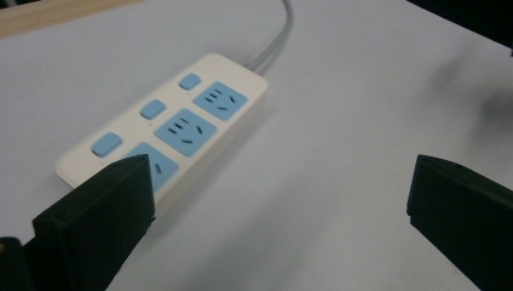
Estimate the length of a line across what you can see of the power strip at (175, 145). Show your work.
Actual size: about 7.5 cm
Opposite edges: (141, 99), (197, 176)
Size in pixels = sqrt((197 - 141)^2 + (176 - 99)^2) = 95 px
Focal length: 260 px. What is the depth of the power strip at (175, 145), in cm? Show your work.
Distance = focal length * actual size / size in pixels = 260 * 7.5 / 95 = 20.5 cm
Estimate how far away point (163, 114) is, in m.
0.199
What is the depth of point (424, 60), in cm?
36.2
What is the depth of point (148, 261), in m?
0.169
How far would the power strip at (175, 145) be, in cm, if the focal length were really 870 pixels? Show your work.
Distance = focal length * actual size / size in pixels = 870 * 7.5 / 95 = 68.7 cm
